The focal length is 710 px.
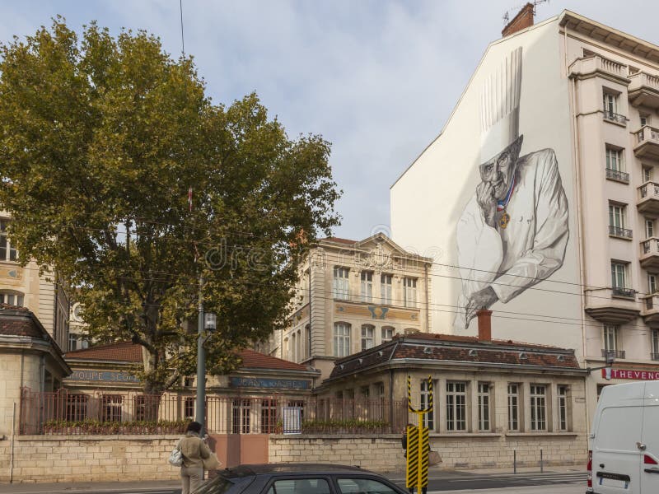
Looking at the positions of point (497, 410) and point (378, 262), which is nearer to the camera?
point (497, 410)

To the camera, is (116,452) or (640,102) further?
(640,102)

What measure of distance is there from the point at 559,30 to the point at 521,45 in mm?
3351

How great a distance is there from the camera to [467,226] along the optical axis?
46594 millimetres

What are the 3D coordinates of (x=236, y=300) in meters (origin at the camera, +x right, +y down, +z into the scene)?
(-3.31, 1.90, 25.30)

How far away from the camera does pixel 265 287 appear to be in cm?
2670

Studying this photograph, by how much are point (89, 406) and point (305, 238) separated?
11.0 metres

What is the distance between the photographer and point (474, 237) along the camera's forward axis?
150ft

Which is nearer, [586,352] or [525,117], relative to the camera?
[586,352]

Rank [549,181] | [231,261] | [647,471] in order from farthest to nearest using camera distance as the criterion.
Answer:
[549,181], [231,261], [647,471]

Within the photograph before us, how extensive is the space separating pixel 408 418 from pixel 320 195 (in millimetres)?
9795

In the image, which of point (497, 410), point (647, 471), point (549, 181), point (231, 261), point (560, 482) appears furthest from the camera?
point (549, 181)

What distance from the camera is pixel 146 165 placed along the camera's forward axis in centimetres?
2492

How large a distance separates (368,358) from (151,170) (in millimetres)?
13813

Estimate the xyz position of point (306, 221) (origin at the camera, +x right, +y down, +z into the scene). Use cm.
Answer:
(-93, -106, 2892)

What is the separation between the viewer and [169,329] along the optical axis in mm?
27234

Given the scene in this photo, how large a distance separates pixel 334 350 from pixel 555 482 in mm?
22165

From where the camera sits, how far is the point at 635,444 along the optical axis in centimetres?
1055

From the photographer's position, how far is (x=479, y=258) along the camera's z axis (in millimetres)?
44812

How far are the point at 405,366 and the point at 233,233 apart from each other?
30.4 ft

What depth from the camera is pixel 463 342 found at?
31172mm

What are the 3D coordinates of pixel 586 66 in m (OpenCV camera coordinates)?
(14.13, -9.95, 38.94)

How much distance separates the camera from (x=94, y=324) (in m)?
26.7
